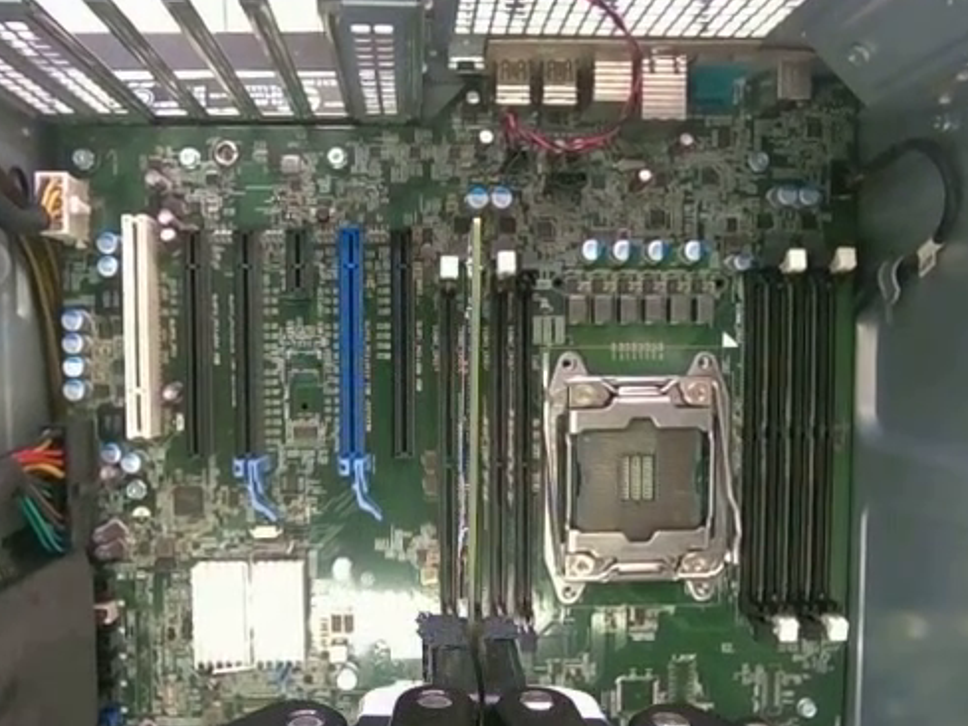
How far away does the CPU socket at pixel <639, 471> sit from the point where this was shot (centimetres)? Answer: 31.9 cm
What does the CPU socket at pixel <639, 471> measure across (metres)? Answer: 0.076 m
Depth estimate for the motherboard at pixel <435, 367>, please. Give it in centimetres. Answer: 31.7 cm
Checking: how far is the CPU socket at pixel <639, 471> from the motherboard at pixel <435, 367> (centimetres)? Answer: 9.3 cm
